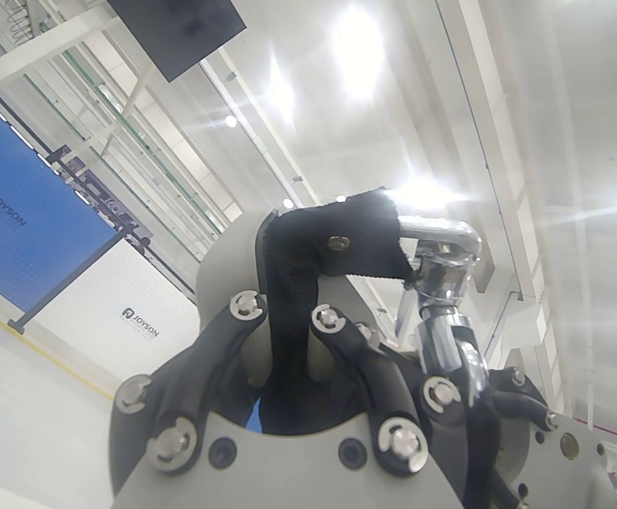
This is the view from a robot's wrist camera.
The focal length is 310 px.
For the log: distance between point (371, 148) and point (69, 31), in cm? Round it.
544 cm
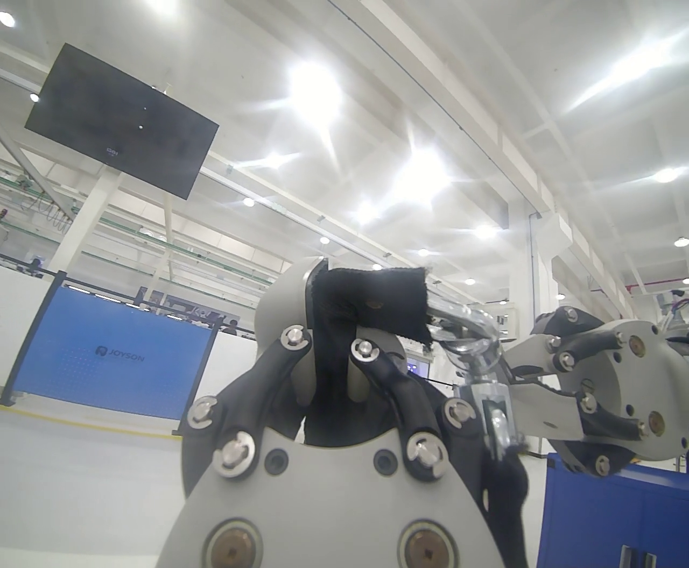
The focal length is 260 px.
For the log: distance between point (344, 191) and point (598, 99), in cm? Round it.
598 cm
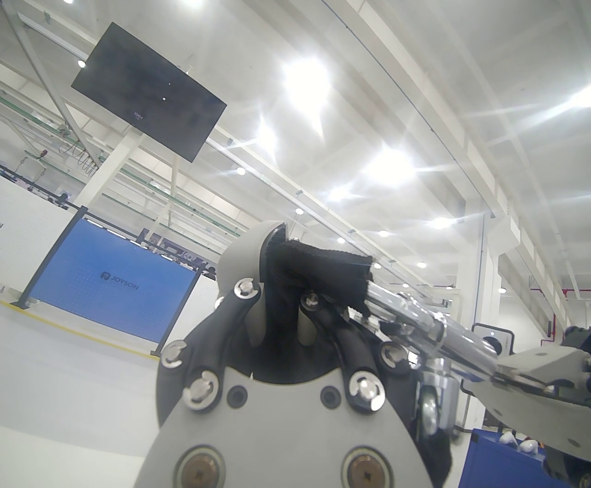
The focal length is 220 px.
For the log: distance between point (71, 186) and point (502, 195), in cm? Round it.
1347 cm
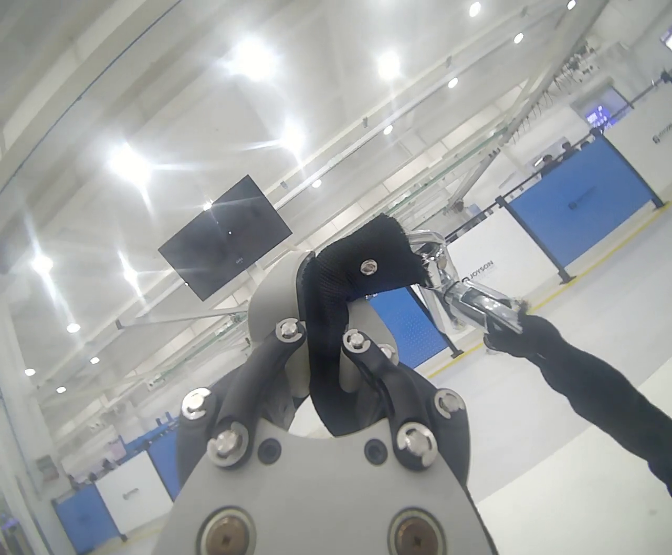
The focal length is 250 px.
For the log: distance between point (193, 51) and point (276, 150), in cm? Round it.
224 cm
